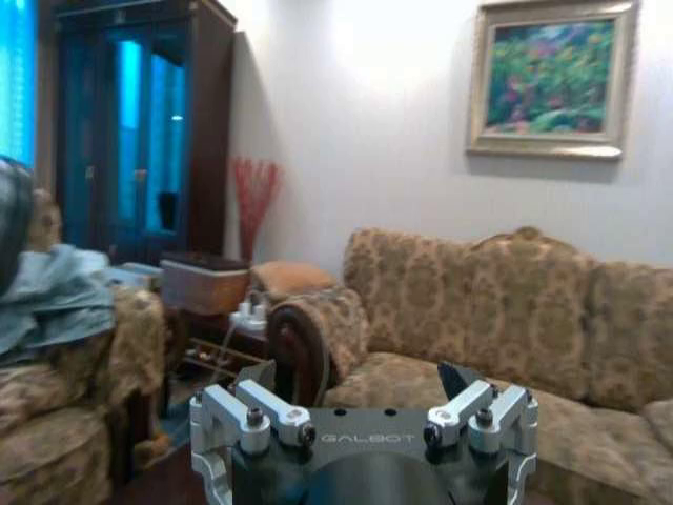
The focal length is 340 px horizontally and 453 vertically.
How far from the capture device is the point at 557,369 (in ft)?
5.314

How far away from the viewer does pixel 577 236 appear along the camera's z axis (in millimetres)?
1923

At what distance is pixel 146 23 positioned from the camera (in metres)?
2.485

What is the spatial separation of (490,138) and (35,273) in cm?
220.8

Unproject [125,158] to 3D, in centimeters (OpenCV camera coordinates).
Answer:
(-166.7, -59.5, 263.7)

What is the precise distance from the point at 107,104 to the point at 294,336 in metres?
2.343

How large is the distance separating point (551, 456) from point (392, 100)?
177.3 cm

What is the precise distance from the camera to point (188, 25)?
2.347 m

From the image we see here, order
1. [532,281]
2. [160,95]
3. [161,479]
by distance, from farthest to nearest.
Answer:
[160,95] → [532,281] → [161,479]

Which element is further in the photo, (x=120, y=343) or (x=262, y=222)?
(x=262, y=222)

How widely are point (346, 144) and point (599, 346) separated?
1.693 m

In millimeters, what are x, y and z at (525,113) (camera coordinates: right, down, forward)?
(1089, -648, 1992)

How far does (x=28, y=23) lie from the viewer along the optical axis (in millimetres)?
2797

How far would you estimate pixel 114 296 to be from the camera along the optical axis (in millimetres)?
1191

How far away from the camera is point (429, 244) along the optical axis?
1.956 meters

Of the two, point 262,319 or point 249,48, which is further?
point 249,48

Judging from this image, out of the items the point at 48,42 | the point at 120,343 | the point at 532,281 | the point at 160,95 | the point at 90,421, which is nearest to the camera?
the point at 90,421

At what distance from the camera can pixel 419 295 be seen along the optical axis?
6.282ft

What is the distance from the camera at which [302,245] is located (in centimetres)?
253.9

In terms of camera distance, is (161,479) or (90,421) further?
(90,421)

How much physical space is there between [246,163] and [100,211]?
52.16 inches

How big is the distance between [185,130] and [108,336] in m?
1.568

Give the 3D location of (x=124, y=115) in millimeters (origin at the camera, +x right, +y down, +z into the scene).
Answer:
(-1671, -845, 2629)
